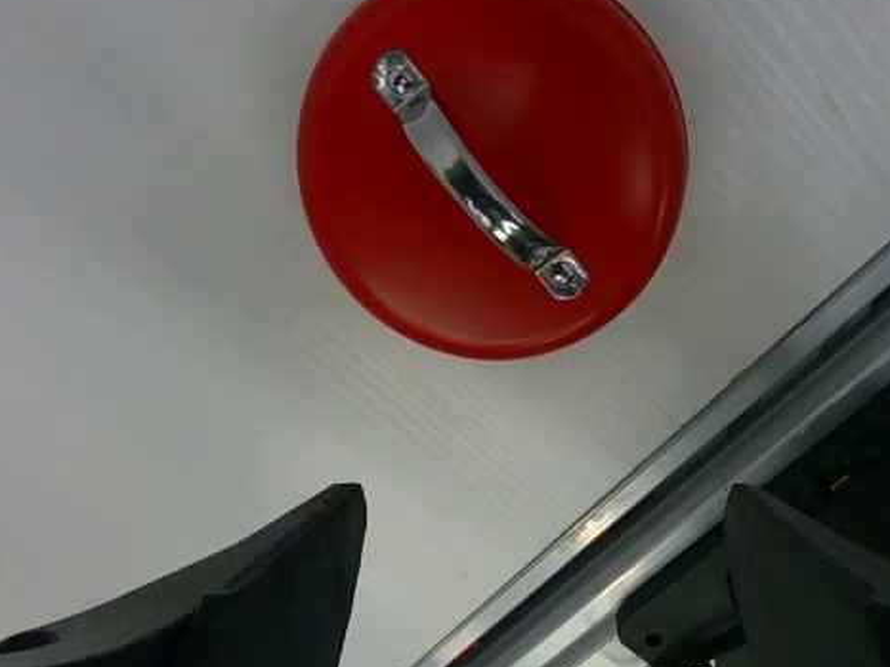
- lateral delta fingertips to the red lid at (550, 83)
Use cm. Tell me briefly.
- Just about 0.2 centimetres right.
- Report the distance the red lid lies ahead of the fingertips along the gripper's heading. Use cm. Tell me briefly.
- 10.1 centimetres from the fingertips.
